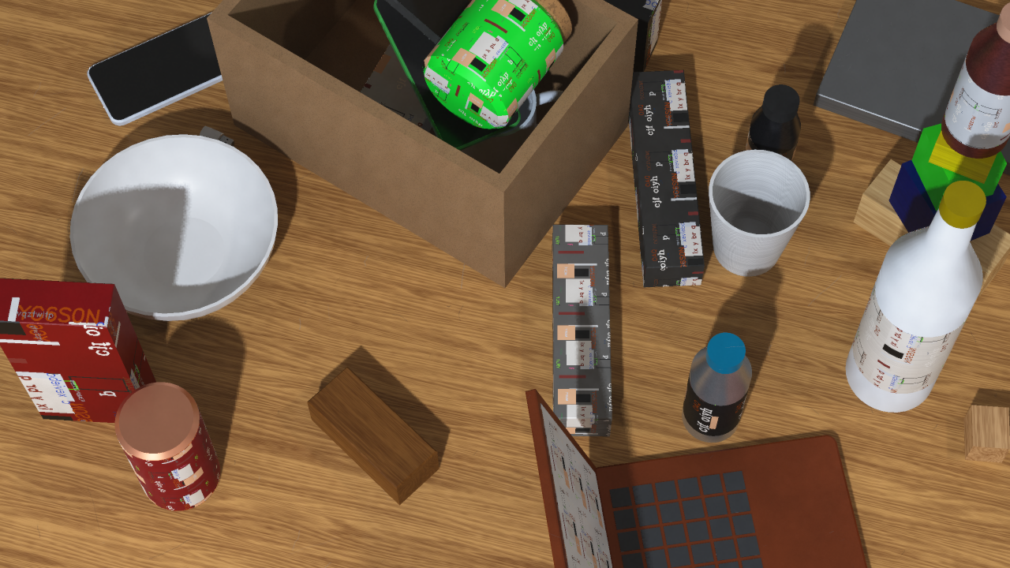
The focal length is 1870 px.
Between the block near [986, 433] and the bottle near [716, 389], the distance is 24 cm.
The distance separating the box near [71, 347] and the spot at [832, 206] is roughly 68 cm.
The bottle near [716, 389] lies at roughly 149 cm from the camera.
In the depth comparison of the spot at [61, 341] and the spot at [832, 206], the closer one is the spot at [61, 341].
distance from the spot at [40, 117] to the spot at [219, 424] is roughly 36 cm
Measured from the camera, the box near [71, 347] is 145 cm away.
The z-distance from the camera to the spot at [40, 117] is 172 cm.
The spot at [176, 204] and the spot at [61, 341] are 26 cm apart.
